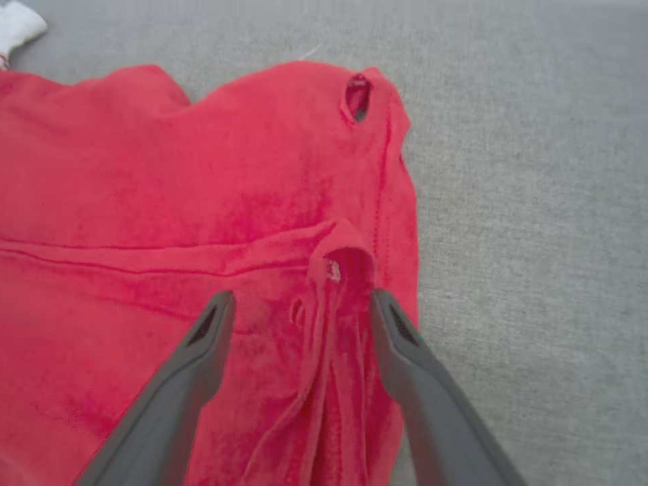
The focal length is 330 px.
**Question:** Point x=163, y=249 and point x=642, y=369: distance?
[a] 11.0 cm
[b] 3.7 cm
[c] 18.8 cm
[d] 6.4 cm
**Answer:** [c] 18.8 cm

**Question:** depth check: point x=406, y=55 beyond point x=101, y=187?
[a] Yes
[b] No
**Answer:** [a] Yes

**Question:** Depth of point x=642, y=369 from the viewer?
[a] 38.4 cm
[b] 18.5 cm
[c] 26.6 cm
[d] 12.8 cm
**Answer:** [d] 12.8 cm

